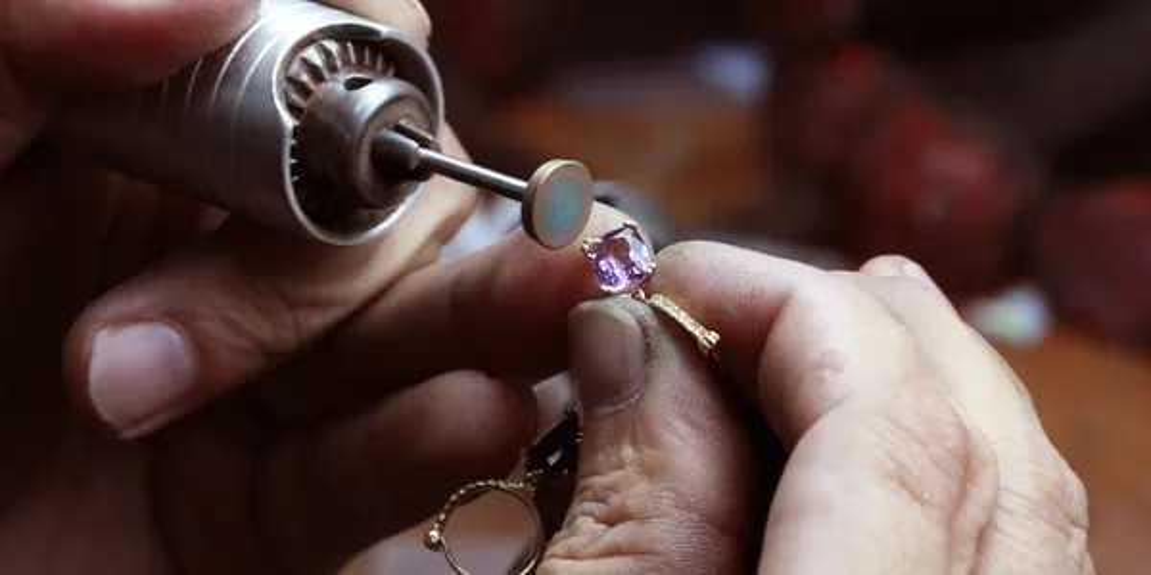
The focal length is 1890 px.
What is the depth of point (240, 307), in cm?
23.4
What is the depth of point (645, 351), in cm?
21.4
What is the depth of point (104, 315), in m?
0.226
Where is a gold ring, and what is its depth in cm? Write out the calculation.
Location: (634, 275)
Edge pixels: (587, 238), (714, 351)
Apparent size = sqrt((714 - 587)**2 + (351 - 238)**2) = 170 px
Actual size ~ 2.0 cm
Depth = focal length * actual size / apparent size = 1890 * 2.0 / 170 = 22.2 cm
